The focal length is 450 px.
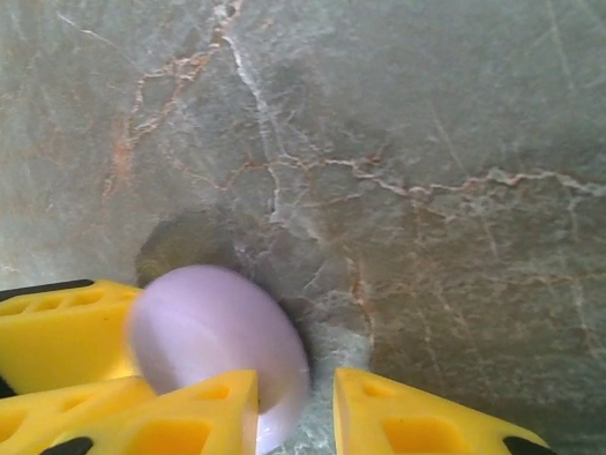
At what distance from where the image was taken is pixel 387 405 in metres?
0.073

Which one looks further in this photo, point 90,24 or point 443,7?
point 90,24

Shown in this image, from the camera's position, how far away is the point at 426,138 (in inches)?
2.76

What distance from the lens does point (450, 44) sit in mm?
63

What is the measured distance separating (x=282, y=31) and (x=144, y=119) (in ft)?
0.177

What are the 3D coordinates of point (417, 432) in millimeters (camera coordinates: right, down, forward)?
(18, 32, 71)

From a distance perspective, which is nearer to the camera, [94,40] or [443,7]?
[443,7]

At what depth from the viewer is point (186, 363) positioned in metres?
0.100

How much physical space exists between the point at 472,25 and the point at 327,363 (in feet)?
0.248

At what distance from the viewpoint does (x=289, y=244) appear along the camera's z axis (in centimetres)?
9.9

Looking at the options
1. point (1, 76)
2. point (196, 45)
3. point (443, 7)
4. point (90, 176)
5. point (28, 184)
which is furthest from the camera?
point (28, 184)

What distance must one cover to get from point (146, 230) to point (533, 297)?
0.109 m

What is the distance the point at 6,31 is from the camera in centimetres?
15.4

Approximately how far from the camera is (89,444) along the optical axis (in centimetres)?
6.2

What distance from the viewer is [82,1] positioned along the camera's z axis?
0.385 feet

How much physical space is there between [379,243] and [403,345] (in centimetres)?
2.1

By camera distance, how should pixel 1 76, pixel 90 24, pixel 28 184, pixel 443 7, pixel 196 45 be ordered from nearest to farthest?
pixel 443 7 < pixel 196 45 < pixel 90 24 < pixel 1 76 < pixel 28 184

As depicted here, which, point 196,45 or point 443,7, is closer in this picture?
point 443,7

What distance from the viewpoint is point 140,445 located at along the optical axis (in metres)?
0.067

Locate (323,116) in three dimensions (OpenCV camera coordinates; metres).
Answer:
(0.004, -0.020, 0.081)

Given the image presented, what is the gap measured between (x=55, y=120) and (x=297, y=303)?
0.112 meters

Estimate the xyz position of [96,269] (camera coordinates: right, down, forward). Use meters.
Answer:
(-0.081, 0.017, 0.176)

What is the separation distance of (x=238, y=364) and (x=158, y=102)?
0.216 ft
